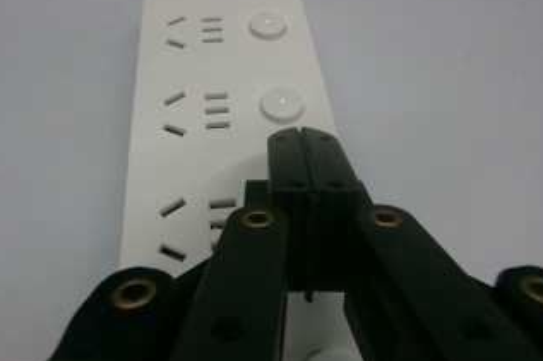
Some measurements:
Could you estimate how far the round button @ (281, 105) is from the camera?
0.125 m.
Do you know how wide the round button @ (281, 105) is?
0.014 m.
